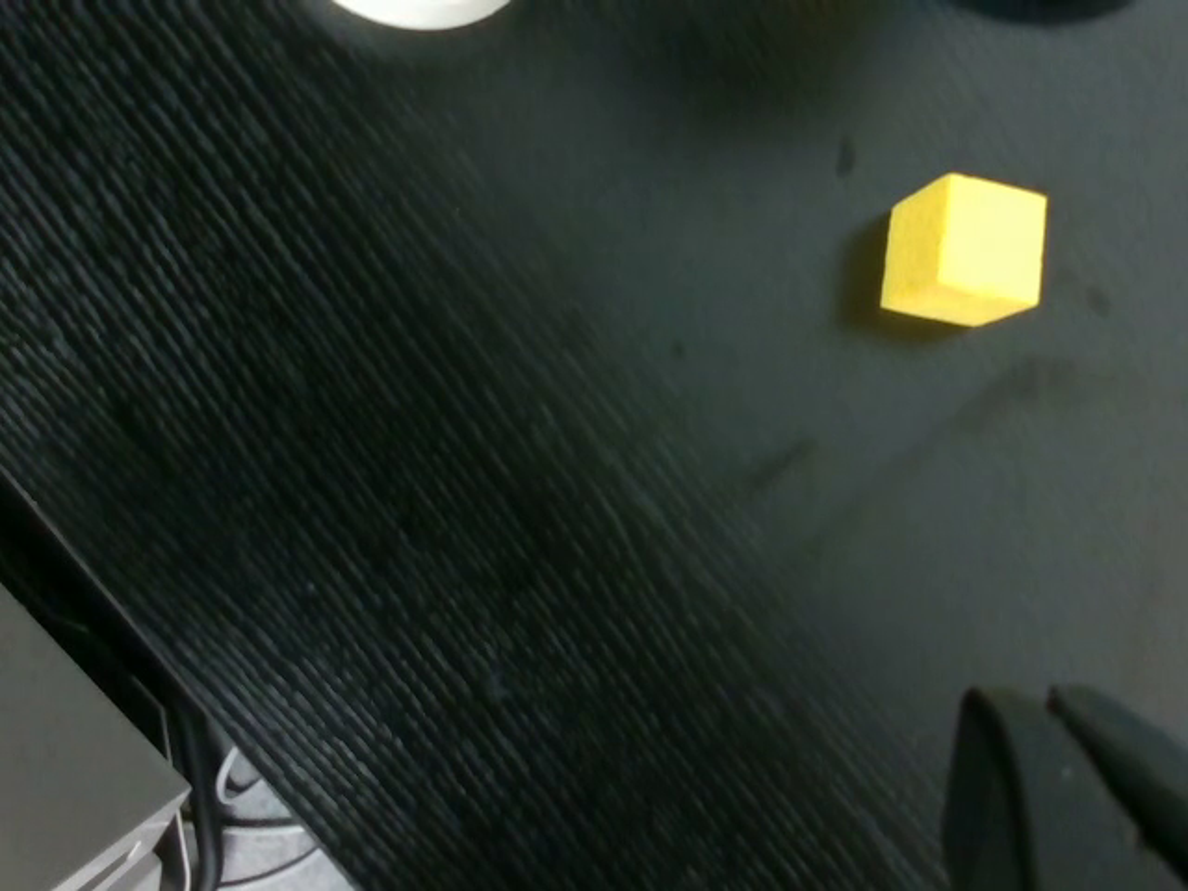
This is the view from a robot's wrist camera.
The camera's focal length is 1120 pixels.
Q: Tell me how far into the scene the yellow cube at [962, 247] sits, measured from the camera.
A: 13.4 in
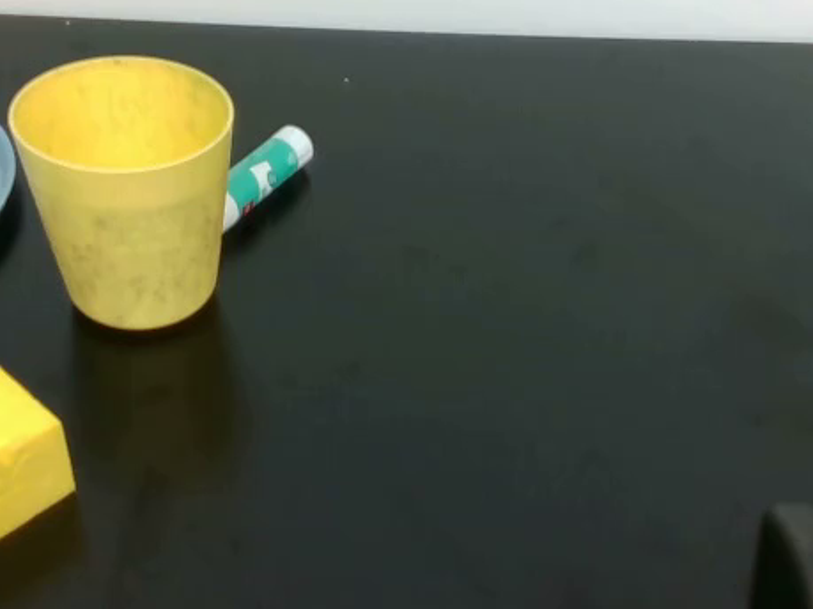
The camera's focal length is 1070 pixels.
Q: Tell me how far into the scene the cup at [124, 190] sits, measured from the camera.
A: 14.0 in
